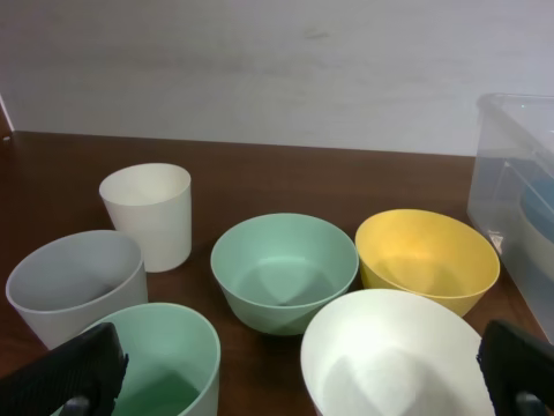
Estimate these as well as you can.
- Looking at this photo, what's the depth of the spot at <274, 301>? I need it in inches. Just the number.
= 13
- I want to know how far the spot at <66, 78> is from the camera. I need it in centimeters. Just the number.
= 62
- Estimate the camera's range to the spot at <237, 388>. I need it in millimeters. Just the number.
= 262
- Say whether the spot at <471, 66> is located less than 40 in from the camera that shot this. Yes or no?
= yes
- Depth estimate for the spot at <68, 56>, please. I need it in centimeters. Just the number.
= 60
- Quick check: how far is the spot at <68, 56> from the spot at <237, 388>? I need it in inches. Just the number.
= 23
